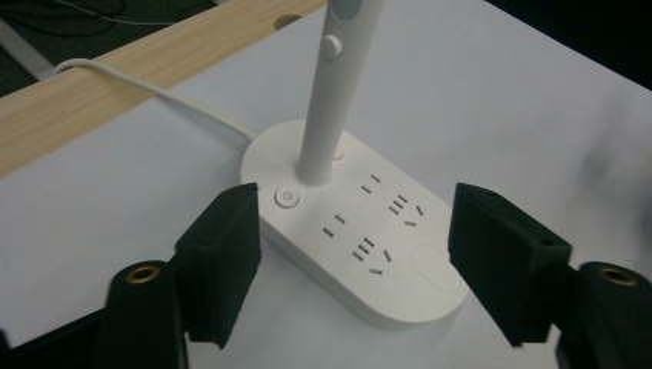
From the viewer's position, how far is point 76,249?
21.4 centimetres

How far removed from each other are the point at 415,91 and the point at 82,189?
30.6cm

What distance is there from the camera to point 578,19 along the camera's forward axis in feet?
1.832

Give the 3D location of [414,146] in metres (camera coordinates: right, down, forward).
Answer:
(0.081, -0.035, 0.308)

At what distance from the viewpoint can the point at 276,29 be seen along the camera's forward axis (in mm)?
391

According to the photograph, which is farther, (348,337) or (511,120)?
(511,120)

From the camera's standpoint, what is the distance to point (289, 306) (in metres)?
0.218

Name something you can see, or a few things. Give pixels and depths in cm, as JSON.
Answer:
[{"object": "power button", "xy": [285, 197], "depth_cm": 22.1}]

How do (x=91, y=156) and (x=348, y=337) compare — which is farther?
(x=91, y=156)

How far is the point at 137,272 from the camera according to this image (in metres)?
0.067

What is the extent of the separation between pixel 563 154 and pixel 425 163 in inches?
6.22

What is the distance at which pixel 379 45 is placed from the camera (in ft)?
1.235

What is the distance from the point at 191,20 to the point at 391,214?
32.1 centimetres

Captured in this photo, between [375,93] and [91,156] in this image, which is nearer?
[91,156]

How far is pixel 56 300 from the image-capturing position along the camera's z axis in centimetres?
19.8

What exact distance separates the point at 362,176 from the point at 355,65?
0.106m

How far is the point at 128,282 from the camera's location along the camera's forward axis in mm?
64

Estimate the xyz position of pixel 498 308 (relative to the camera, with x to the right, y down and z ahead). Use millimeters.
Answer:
(41, 30, 80)
